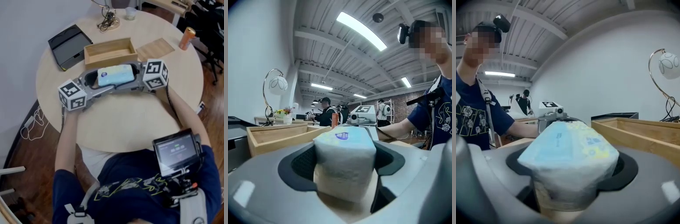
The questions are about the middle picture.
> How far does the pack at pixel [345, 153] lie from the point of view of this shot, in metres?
0.06 meters
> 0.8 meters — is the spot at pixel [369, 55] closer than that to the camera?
nope
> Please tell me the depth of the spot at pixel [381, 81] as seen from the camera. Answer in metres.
3.28 meters
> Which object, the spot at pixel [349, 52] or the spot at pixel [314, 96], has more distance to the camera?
the spot at pixel [314, 96]
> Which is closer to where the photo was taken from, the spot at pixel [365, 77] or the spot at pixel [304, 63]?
the spot at pixel [304, 63]
